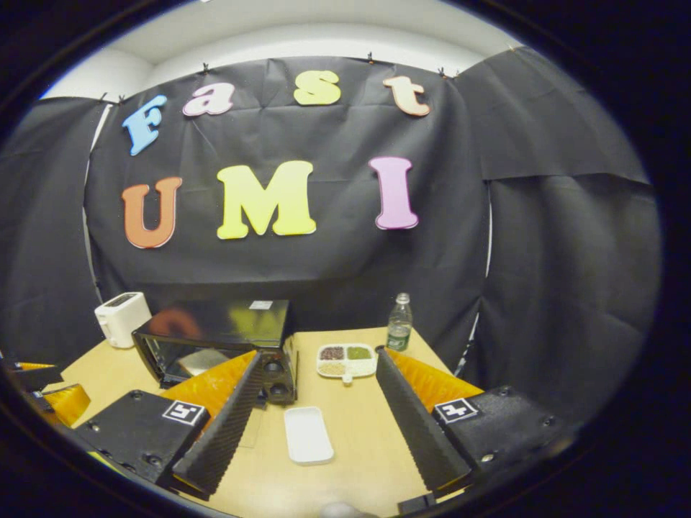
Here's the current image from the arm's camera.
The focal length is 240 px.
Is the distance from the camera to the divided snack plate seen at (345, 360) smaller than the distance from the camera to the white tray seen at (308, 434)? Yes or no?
No.
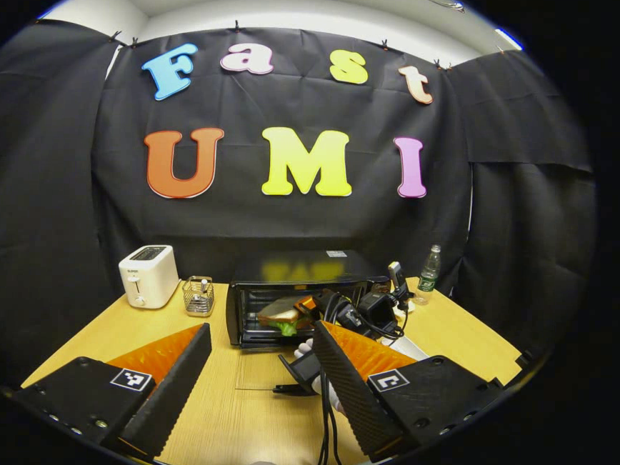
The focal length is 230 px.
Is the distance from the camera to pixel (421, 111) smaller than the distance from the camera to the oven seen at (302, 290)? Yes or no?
No.
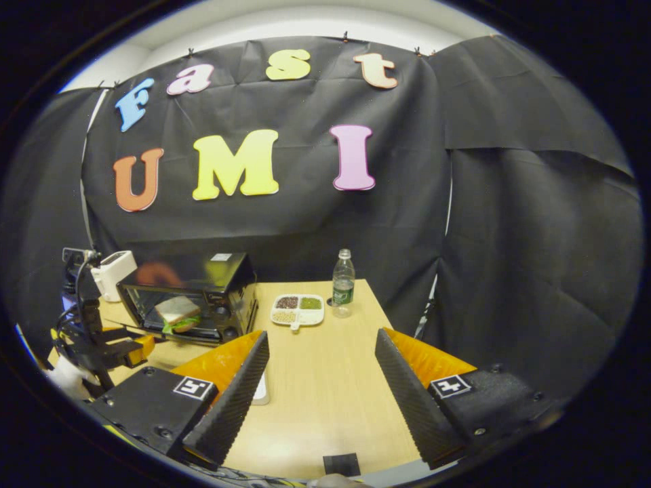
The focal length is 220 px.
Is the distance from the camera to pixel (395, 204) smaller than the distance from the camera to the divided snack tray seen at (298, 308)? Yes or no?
No.
